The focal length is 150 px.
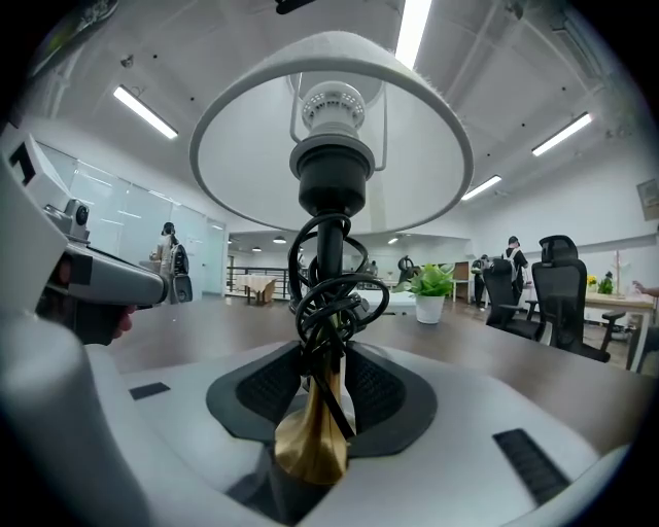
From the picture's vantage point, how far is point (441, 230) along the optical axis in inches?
153.94

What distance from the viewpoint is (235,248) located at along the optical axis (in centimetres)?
501.0

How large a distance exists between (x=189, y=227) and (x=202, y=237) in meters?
0.470

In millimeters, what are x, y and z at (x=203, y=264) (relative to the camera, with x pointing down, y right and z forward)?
(30, -3380, 3514)

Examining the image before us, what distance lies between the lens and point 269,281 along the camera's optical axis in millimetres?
3548

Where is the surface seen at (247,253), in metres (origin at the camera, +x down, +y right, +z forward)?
(-0.314, -2.803, 4.973)

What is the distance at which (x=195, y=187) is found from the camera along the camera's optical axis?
9.716 feet

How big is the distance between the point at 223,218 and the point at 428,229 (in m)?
5.991

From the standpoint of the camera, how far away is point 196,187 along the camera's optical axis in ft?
9.818

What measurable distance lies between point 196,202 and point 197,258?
143.3 cm

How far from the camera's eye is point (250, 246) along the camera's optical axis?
16.297 feet

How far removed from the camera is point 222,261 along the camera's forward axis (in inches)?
163.63

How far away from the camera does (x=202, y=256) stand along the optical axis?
345.8 centimetres

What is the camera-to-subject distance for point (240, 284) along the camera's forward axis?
3357 mm

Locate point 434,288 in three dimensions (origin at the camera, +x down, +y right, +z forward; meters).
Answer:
(0.087, 0.353, 0.466)
